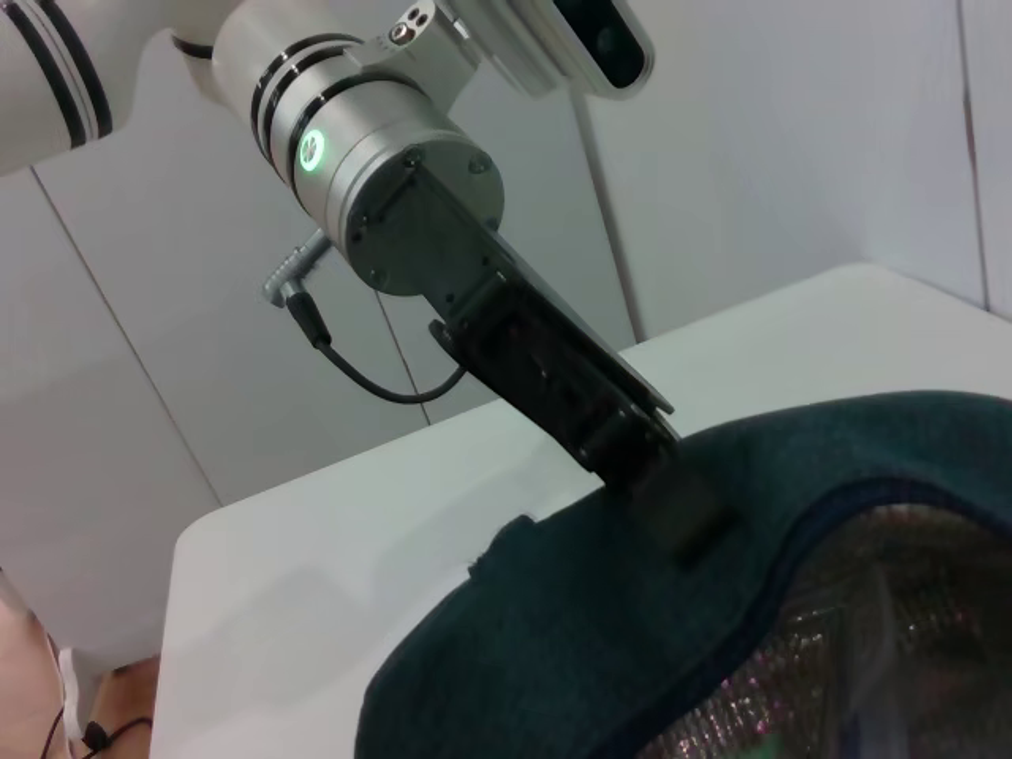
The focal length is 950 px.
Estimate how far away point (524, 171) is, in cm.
127.0
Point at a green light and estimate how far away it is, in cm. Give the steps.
Pixel: (310, 151)
Endpoints: (309, 171), (314, 130)
Size in pixels = √((314 − 309)² + (171 − 130)²) = 41 px
Physical size ≈ 1.4 cm
Distance from the camera = focal length × physical size ÷ size in pixels = 950 × 1.4 ÷ 41 = 32.4 cm
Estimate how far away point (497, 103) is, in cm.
122.0
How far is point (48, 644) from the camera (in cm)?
158.1
